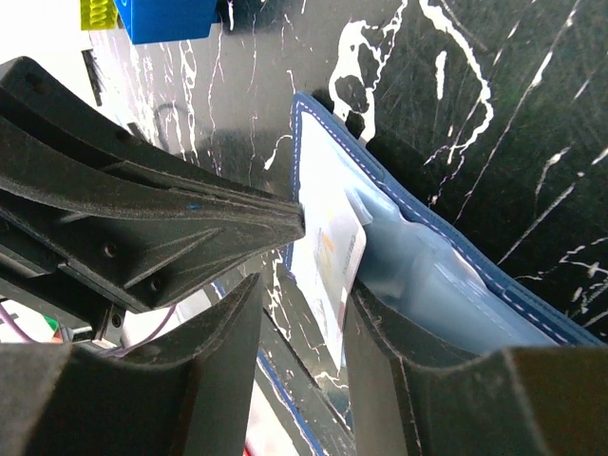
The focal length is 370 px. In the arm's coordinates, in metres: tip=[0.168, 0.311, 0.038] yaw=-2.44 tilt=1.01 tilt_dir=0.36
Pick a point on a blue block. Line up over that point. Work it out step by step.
Blue block: at (153, 21)
Spot straight below the gripper: (320, 272)
Gap right in the image: about -0.098 m
Gap up in the image: about 0.087 m
Image right, in the arm's axes = (cos(yaw), sin(yaw)) = (cos(-2.44), sin(-2.44)) = (-0.764, -0.645)
Image up, in the arm's axes = (-sin(yaw), cos(yaw)) = (0.645, -0.764)
Move = gap right * image right + gap up * image up = -0.098 * (-0.764, -0.645) + 0.087 * (0.645, -0.764) = (0.131, -0.003) m
Goal = tip + move = (0.168, 0.311) + (0.131, -0.003) = (0.299, 0.308) m
Distance to move = sqrt(0.131^2 + (-0.003)^2) = 0.131 m
Lined up before moving (within 0.02 m)? 0.131 >= 0.02, so no
